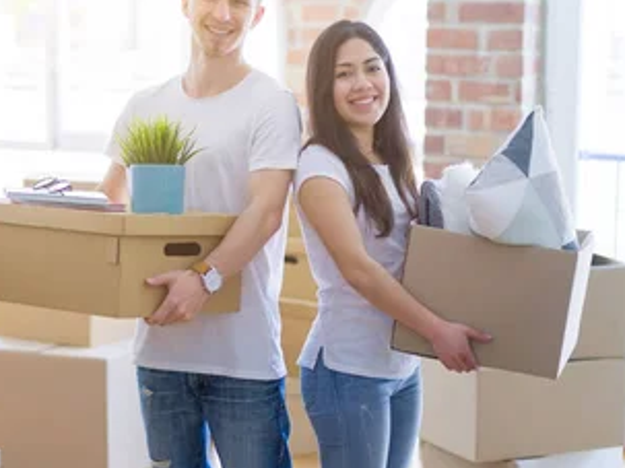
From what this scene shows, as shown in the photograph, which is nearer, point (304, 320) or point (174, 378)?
point (174, 378)

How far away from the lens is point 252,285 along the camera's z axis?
301cm

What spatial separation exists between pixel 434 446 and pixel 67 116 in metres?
2.93

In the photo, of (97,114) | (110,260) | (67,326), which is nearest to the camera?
(110,260)

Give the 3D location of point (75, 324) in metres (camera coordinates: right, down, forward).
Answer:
(-0.72, 0.28, 4.71)

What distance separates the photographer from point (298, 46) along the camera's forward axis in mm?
6006

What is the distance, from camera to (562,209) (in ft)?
9.58

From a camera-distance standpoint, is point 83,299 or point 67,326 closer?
point 83,299

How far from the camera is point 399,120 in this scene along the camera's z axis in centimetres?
304

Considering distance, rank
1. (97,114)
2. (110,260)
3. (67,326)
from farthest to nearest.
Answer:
(97,114) > (67,326) > (110,260)

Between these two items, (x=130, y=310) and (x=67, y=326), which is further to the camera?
(x=67, y=326)

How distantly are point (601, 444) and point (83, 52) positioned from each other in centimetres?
330

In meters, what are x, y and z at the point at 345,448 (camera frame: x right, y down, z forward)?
(0.06, 0.41, 2.93)

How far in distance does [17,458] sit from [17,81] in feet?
7.95

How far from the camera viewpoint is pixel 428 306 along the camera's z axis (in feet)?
9.71

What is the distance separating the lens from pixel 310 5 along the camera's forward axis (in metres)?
5.98

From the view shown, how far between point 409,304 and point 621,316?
1279 mm

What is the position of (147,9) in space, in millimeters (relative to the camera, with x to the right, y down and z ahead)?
(-692, -943, 6485)

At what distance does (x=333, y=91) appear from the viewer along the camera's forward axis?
9.77 ft

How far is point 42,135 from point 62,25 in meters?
0.48

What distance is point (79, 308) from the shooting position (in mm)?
2937

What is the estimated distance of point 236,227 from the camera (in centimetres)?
292

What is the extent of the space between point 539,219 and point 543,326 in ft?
0.66
